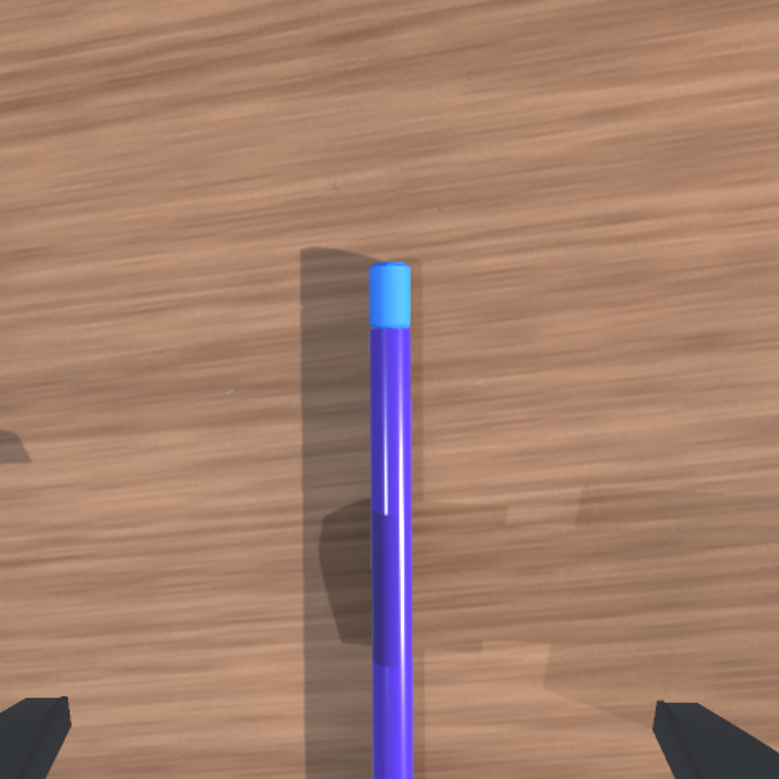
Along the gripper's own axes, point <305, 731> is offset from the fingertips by 1cm to the left, 5cm down and 5cm forward.
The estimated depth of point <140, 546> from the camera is 18cm.
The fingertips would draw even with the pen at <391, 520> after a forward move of 6cm.
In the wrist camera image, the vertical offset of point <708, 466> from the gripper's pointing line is 1cm up.
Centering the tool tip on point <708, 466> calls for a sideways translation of 7cm to the right.
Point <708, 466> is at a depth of 17cm.
